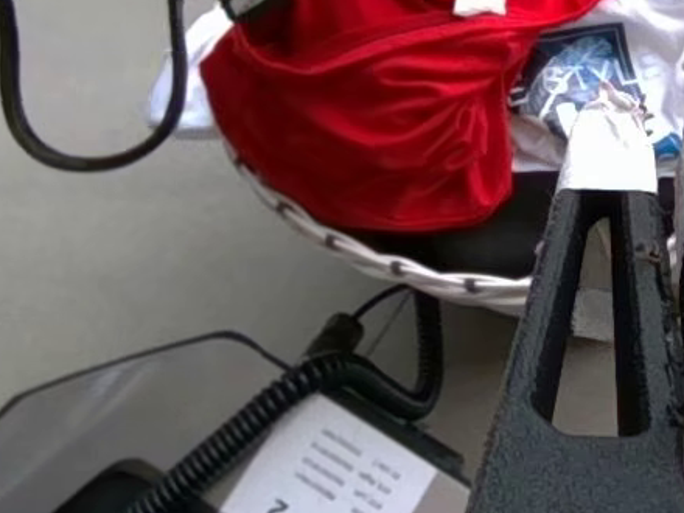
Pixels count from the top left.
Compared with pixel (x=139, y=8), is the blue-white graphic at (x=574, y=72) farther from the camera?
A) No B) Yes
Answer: A
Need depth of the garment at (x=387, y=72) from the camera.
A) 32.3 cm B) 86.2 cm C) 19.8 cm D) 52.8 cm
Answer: D
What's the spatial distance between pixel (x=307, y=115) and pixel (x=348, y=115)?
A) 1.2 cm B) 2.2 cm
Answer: B
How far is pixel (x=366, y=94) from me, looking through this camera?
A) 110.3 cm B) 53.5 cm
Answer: B
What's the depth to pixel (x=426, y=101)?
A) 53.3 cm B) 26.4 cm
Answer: A
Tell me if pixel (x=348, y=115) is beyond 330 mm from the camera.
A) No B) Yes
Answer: B
